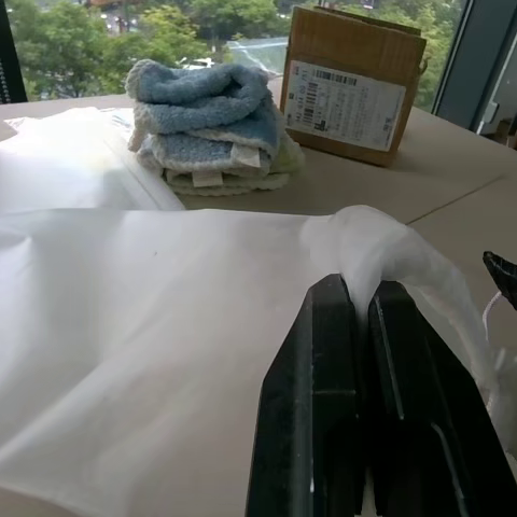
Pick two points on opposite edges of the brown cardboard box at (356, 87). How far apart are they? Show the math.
Actual size ≈ 13.7 cm
Endpoints: (284, 71), (413, 100)
Size in the image = √((413 - 284)² + (100 - 71)²) = 132 px
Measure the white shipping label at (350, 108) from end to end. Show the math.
Actual size ≈ 12.1 cm
Endpoints: (286, 92), (396, 120)
Size in the image = √((396 - 286)² + (120 - 92)²) = 114 px
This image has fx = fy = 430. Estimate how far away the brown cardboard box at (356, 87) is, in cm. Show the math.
Distance from the camera = focal length · actual size / size in the image = 430 · 13.7 / 132 = 44.6 cm
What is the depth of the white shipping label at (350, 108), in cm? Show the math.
Distance from the camera = focal length · actual size / size in the image = 430 · 12.1 / 114 = 45.6 cm
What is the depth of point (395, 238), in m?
0.095
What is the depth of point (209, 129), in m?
0.352
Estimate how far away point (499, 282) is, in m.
0.213
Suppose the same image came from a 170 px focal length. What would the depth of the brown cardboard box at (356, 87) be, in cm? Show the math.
Distance from the camera = focal length · actual size / size in the image = 170 · 13.7 / 132 = 17.6 cm
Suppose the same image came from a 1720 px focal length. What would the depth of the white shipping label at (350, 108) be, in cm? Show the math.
Distance from the camera = focal length · actual size / size in the image = 1720 · 12.1 / 114 = 182.6 cm
